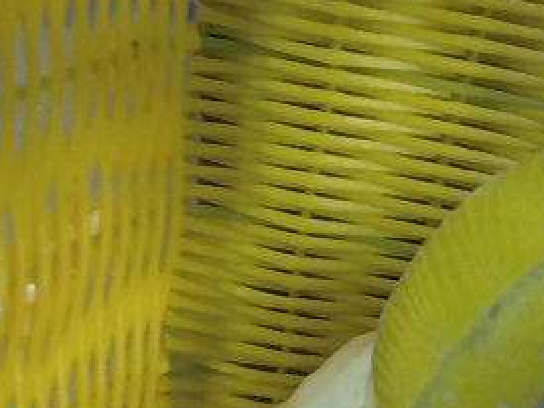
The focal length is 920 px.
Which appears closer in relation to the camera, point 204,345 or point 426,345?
point 426,345

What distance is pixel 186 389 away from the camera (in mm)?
265

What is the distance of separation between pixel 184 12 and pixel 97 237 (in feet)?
0.19

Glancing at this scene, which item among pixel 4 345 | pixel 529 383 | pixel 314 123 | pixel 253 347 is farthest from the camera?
pixel 253 347

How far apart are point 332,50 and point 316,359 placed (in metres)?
0.09

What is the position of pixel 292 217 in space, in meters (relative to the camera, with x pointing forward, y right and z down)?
(0.241, 0.005, 0.004)

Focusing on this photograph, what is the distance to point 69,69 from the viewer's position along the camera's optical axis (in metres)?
0.20

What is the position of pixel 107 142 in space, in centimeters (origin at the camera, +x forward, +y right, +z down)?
(21.6, -3.8, -1.4)

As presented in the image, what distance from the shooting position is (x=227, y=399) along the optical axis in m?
0.26

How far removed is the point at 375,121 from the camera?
0.747 feet

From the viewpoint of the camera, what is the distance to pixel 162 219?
23.9 centimetres

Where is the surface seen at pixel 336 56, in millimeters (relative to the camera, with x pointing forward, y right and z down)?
(221, 16, -36)

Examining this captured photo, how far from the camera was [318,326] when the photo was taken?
25.2cm

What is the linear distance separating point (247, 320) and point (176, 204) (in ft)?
0.13

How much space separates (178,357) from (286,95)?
8.3 cm

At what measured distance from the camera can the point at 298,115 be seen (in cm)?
22.9

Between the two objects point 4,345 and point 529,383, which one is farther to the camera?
point 4,345

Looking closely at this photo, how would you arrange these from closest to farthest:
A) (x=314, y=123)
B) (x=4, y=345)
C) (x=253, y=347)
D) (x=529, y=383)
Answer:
1. (x=529, y=383)
2. (x=4, y=345)
3. (x=314, y=123)
4. (x=253, y=347)

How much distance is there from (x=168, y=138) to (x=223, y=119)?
0.048ft

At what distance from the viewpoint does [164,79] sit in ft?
0.73

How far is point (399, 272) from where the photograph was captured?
0.24 m
